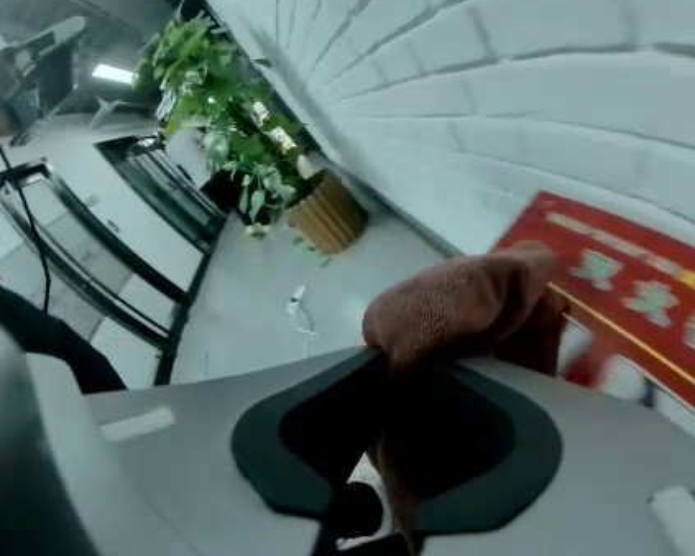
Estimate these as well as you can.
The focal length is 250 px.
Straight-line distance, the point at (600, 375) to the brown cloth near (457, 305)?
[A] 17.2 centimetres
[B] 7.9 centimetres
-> [B]
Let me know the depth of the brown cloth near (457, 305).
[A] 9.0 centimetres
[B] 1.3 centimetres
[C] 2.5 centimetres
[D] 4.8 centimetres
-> [A]
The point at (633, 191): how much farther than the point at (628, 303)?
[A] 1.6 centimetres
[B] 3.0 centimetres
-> [B]
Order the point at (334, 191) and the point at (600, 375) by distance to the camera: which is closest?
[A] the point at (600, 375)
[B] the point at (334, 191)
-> [A]
